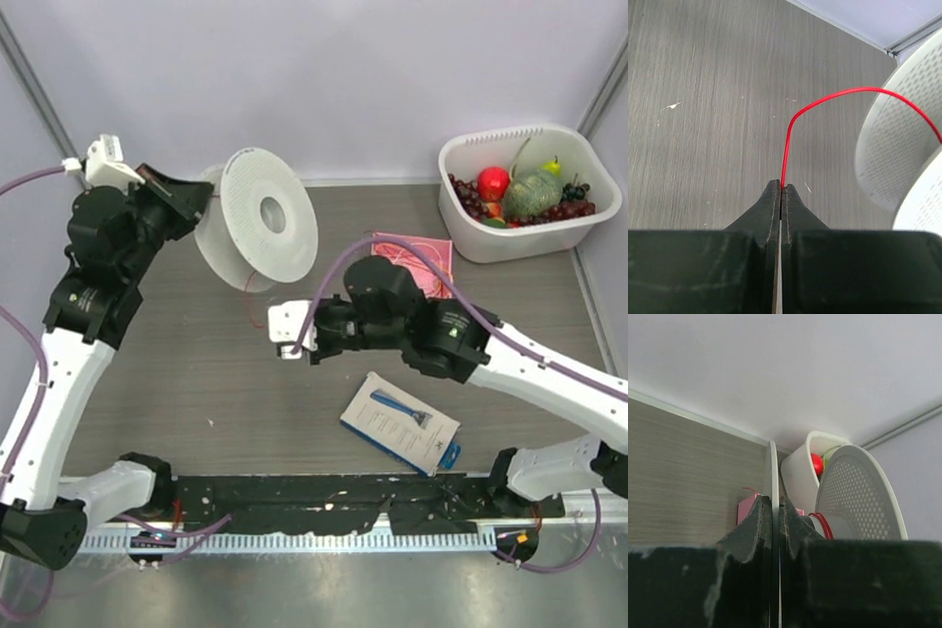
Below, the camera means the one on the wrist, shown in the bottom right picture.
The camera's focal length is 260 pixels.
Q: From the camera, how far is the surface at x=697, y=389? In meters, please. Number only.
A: 0.619
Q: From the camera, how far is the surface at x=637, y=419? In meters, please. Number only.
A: 0.548
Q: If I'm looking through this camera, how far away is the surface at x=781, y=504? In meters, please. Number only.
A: 0.129
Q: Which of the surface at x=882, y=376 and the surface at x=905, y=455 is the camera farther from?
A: surface at x=905, y=455
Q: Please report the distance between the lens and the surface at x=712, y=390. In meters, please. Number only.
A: 0.629
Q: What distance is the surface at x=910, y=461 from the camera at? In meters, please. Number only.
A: 0.871
